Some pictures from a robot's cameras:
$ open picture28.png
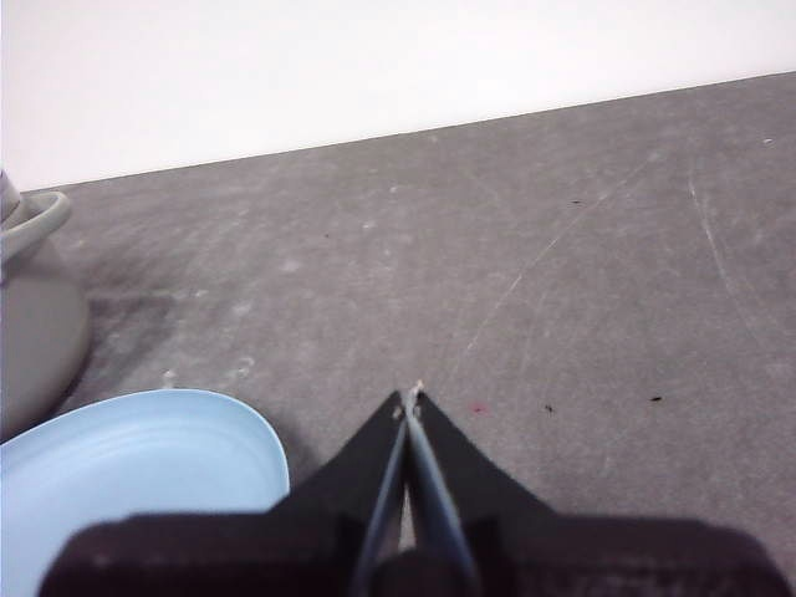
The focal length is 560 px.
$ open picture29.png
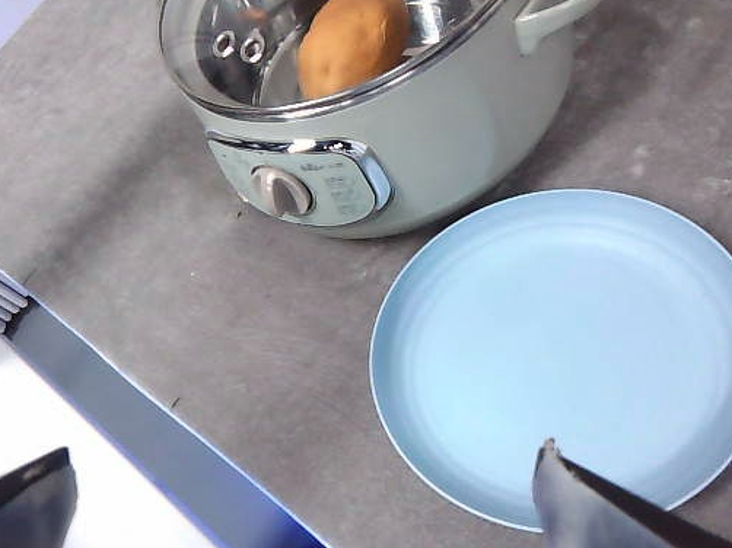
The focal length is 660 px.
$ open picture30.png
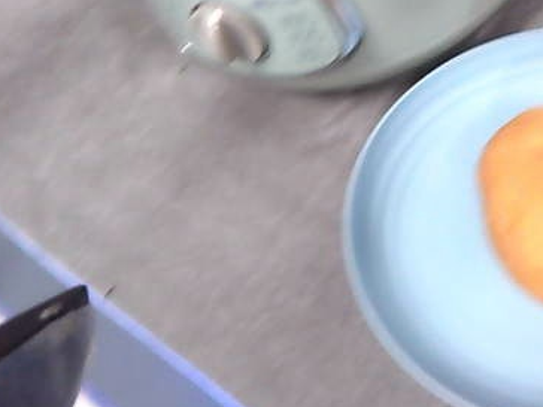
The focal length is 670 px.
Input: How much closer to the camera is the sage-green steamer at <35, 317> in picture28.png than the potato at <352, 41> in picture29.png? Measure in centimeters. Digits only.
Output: 7.6
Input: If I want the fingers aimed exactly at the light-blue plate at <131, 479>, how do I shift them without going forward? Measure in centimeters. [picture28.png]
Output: left by 14.4, then down by 12.3
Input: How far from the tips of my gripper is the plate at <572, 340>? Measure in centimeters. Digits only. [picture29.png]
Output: 28.3
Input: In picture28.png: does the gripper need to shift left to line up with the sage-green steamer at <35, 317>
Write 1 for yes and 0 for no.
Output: 1
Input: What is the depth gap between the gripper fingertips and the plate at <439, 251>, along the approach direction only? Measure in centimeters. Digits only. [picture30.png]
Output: 18.2
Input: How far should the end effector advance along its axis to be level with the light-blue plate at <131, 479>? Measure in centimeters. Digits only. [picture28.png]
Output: 12.5
